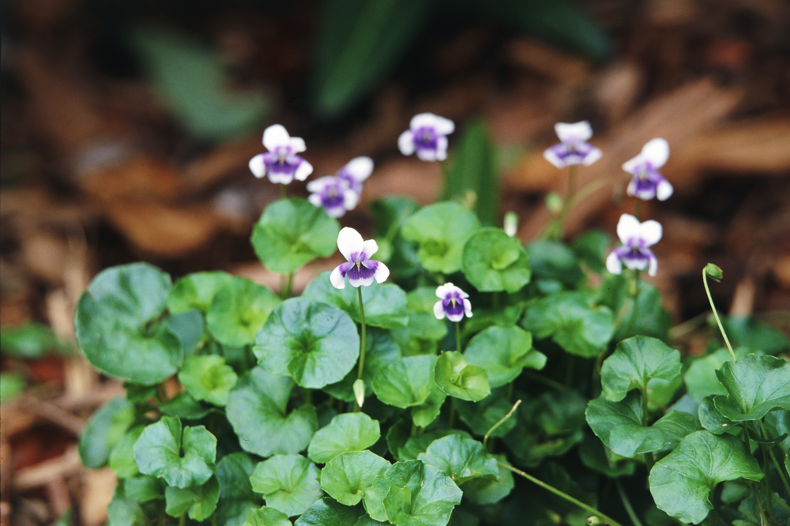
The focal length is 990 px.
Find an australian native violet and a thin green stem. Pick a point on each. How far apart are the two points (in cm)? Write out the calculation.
Australian native violet: pixel (635, 246), depth ~ 28.1 cm
Thin green stem: pixel (716, 314), depth ~ 26.4 cm
Offset in the image plane ~ 2.6 cm
Depth offset = 28.1 - 26.4 = 1.7 cm
Straight-line distance = sqrt(offset in the image plane**2 + depth offset**2) = sqrt(2.6**2 + 1.7**2) = 3.1 cm
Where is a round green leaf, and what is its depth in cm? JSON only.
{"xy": [128, 324], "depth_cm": 29.5}
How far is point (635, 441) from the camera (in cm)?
25.4
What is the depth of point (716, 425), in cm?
25.5
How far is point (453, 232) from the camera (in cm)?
30.3
